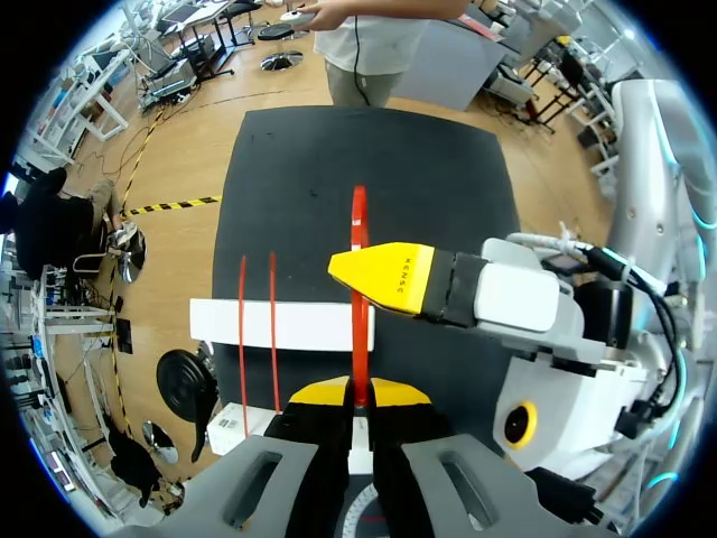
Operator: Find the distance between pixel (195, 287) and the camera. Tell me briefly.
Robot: Depth: 42.9 in.
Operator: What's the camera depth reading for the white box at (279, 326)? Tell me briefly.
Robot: It's 11.9 in away.
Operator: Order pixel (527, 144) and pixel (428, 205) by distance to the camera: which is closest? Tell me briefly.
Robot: Pixel (428, 205), by the look of it.
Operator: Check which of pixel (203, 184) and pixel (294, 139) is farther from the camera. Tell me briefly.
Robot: That would be pixel (203, 184).
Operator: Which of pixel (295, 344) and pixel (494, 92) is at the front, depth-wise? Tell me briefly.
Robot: Pixel (295, 344) is the nearer one.
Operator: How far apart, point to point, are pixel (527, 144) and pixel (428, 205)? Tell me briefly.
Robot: It comes to 78.5 in.
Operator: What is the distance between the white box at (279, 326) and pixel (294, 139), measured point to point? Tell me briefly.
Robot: roughly 15.6 in
